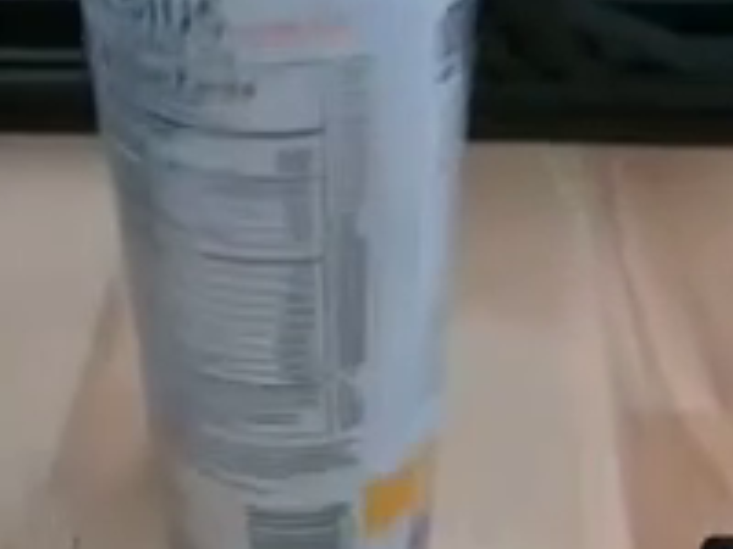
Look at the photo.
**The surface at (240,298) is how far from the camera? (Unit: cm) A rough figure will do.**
19

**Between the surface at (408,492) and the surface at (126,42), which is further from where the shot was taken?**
surface at (408,492)

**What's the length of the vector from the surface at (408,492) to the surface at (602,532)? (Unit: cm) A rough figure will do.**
6

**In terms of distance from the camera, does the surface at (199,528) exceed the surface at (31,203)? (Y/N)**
N

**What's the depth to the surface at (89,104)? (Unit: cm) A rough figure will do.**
39

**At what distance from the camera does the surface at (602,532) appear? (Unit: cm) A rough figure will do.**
27

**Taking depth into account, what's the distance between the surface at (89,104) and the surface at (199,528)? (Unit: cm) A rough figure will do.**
20

